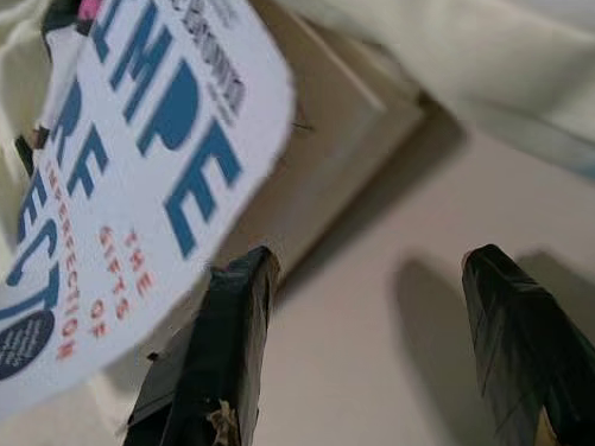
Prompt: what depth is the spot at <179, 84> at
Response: roughly 0.146 meters

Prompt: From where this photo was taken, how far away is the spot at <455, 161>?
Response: roughly 0.127 meters

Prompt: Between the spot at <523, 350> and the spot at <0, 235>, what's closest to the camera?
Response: the spot at <523, 350>

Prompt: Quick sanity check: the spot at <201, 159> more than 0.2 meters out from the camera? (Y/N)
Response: N

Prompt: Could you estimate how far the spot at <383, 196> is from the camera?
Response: roughly 0.142 meters

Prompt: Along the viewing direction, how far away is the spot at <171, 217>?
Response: roughly 0.145 meters

